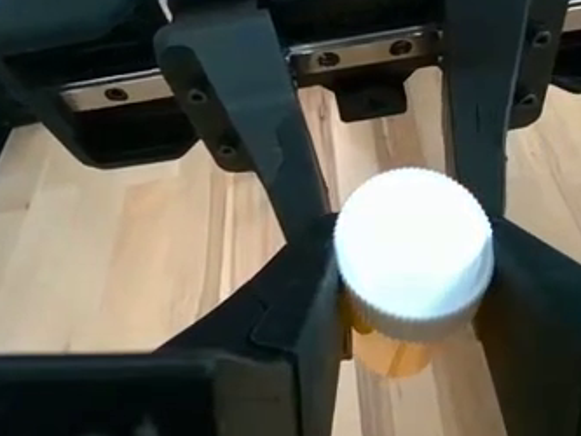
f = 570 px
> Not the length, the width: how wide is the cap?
2.6 centimeters
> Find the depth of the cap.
9.0 centimeters
